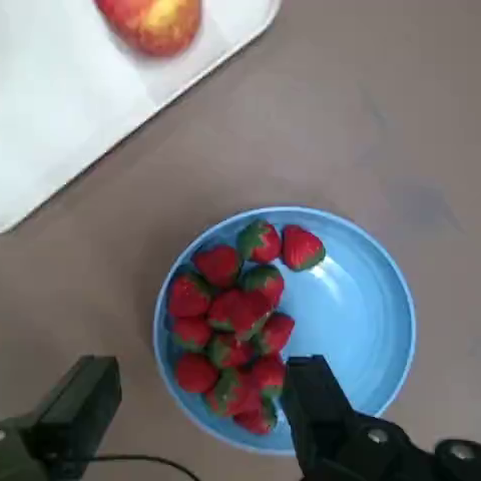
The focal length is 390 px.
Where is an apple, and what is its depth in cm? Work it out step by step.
Pixel: (150, 21)
Edges: (111, 29), (198, 29)
Size in the image = 198 - 111 = 87 px
True size ≈ 5.9 cm
Distance from the camera = focal length · true size / size in the image = 390 · 5.9 / 87 = 26.4 cm
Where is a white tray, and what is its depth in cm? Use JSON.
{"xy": [57, 130], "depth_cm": 29.7}
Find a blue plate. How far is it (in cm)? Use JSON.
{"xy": [378, 301], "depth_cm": 30.3}
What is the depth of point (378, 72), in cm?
28.4
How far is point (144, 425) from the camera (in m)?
0.337
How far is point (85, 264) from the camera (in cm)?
31.5
